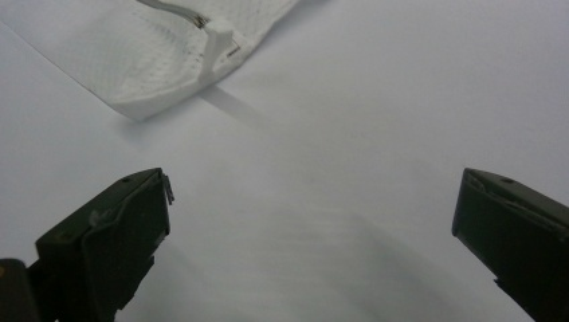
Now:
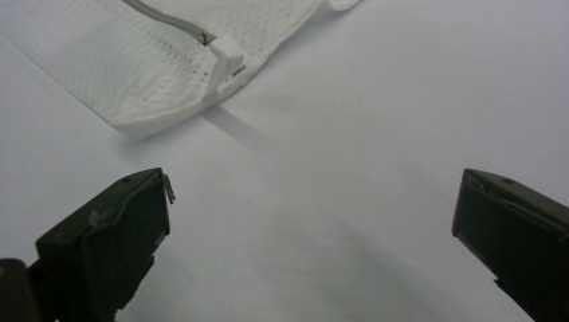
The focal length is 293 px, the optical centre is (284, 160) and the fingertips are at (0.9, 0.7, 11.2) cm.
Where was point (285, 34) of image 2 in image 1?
[278, 14]
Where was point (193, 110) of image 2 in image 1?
[191, 90]
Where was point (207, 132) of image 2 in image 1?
[205, 111]
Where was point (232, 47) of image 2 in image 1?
[227, 28]
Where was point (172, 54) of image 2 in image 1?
[169, 38]
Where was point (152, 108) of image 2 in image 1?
[150, 87]
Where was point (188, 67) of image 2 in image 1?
[184, 49]
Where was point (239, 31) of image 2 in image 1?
[234, 13]
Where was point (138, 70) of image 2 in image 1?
[137, 54]
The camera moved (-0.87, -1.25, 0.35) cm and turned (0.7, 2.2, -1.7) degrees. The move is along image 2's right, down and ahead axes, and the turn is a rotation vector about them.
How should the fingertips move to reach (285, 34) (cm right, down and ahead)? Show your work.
Same point in image 1: (278, 14)
Lens distortion: small
With the camera's turn undone = (278, 14) rotated by (-0.7, -2.2, 1.7) degrees = (271, 18)
Shift in y = 18 - 34 = -16 px
Pixels from centre = 18 - 160 = -142 px
Depth = (focal length * move down - pixels from centre * move ahead) / shift = (293 * (-1.25) - (-142) * 0.35) / (-16) = (-366.25 - (-49.7)) / (-16) = -316.55 / (-16) = 19.8 cm
Right of the camera = (x - centre x) * depth / focal length = (285 - 284) * 19.8 / 293 = 0.1 cm
Down from the camera = (y - centre y) * depth / focal length = (34 - 160) * 19.8 / 293 = -8.5 cm
Offset = (right, down, depth) - fingertips = (0.1, -8.5, 19.8) - (0.9, 0.7, 11.2) = (-0.8, -9.2, 8.6) cm
Between the fingers? no
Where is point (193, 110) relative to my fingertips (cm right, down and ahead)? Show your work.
Same point in image 1: (191, 90)
Lens distortion: small
With the camera's turn undone = (191, 90) rotated by (-0.7, -2.2, 1.7) degrees = (181, 90)
Shift in y = 90 - 110 = -20 px
Pixels from centre = 90 - 160 = -70 px
Depth = (focal length * move down - pixels from centre * move ahead) / shift = (293 * (-1.25) - (-70) * 0.35) / (-20) = (-366.25 - (-24.5)) / (-20) = -341.75 / (-20) = 17.1 cm
Right of the camera = (x - centre x) * depth / focal length = (193 - 284) * 17.1 / 293 = -5.3 cm
Down from the camera = (y - centre y) * depth / focal length = (110 - 160) * 17.1 / 293 = -2.9 cm
Offset = (right, down, depth) - fingertips = (-5.3, -2.9, 17.1) - (0.9, 0.7, 11.2) = (-6.2, -3.6, 5.9) cm
Between the fingers? no
